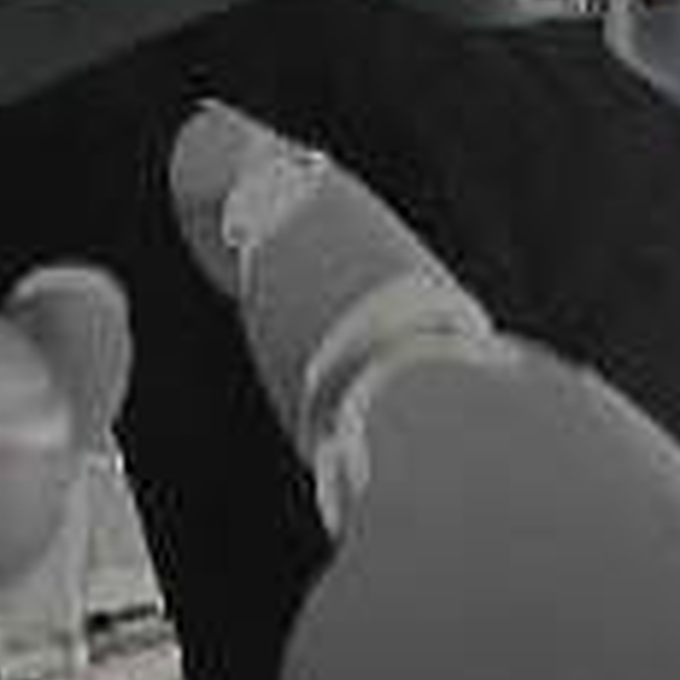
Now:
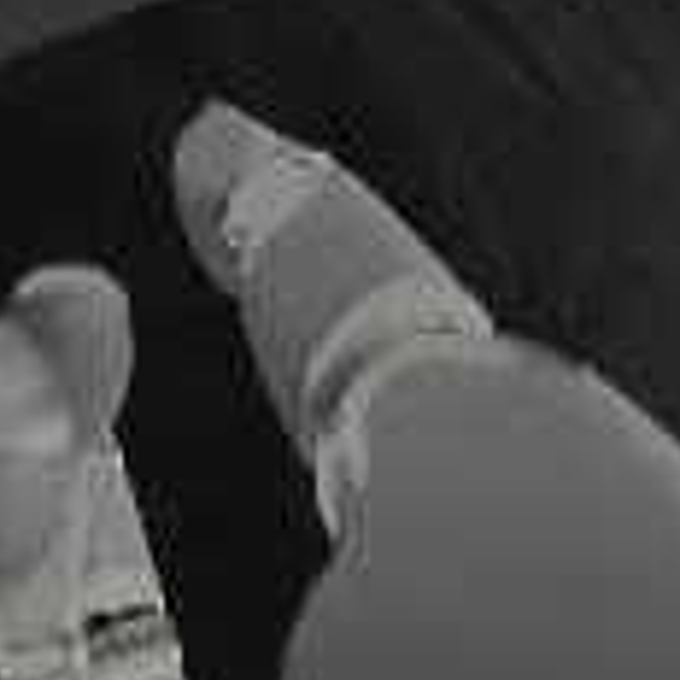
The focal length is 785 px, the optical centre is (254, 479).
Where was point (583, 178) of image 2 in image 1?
[586, 179]
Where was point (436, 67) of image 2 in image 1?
[438, 72]
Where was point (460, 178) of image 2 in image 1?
[464, 184]
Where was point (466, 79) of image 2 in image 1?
[468, 83]
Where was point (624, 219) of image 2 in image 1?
[628, 218]
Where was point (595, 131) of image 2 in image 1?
[597, 131]
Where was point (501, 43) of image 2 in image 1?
[502, 46]
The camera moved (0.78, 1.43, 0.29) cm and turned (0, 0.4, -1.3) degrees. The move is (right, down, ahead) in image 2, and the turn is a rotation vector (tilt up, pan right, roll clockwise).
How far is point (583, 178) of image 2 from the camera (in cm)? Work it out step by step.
Same point in image 1: (586, 179)
Lens distortion: too large to triangulate
Depth by eye ≈ 133.1 cm
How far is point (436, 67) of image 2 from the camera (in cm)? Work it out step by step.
Same point in image 1: (438, 72)
Lens distortion: too large to triangulate
Depth by eye ≈ 119.7 cm
